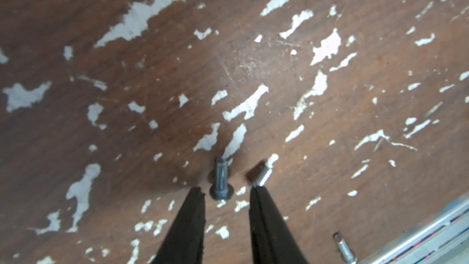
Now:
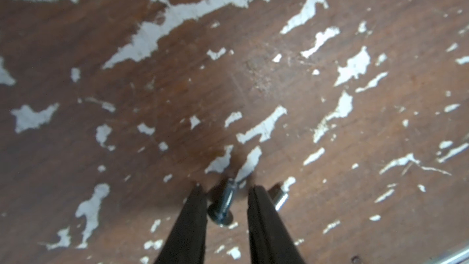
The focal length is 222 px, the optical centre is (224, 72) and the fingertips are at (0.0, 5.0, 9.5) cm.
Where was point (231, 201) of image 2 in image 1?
[222, 179]
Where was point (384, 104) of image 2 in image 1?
[355, 83]
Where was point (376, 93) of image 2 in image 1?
[347, 72]
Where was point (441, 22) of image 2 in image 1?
[400, 7]
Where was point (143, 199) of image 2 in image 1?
[134, 179]
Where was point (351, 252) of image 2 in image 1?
[332, 228]
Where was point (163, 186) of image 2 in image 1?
[153, 165]
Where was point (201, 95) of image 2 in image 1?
[189, 74]
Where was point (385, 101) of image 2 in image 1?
[356, 80]
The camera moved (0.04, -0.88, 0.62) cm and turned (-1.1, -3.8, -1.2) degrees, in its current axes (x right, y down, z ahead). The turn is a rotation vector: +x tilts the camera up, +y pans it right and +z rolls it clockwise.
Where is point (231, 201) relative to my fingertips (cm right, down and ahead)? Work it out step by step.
In image 1: (222, 179)
Lens distortion: small
With the camera's turn undone = (222, 179) rotated by (1.1, 3.8, 1.2) degrees = (235, 174)
Parallax in y = 174 − 201 = -27 px
Pixels from centre = 174 − 72 = 102 px
Depth = (focal length × move down − pixels from centre × move ahead) / parallax = (222 × (-0.88) − 102 × 0.62) / (-27) = (-195.36 − 63.24) / (-27) = -258.6 / (-27) = 9.6 cm
Right of the camera ≈ 0.3 cm
Down from the camera ≈ 5.2 cm
Offset = (right, down, depth) − fingertips = (0.3, 5.2, 9.6) − (0.0, 5.0, 9.5) = (0.3, 0.2, 0.1) cm
Is that point where the fingertips would close? yes
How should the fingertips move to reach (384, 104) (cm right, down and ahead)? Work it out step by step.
In image 1: (355, 83)
Lens distortion: small
With the camera's turn undone = (355, 83) rotated by (1.1, 3.8, 1.2) degrees = (375, 82)
Parallax in y = 82 − 104 = -22 px
Pixels from centre = 82 − 72 = 10 px
Depth = (focal length × move down − pixels from centre × move ahead) / parallax = (222 × (-0.88) − 10 × 0.62) / (-22) = (-195.36 − 6.2) / (-22) = -201.56 / (-22) = 9.2 cm
Right of the camera = (x − centre x) × depth / focal length = (384 − 224) × 9.2 / 222 = 6.6 cm
Down from the camera = (y − centre y) × depth / focal length = (104 − 72) × 9.2 / 222 = 1.3 cm
Offset = (right, down, depth) − fingertips = (6.6, 1.3, 9.2) − (0.0, 5.0, 9.5) = (6.6, -3.7, -0.3) cm
Is that point where the fingertips would close? no
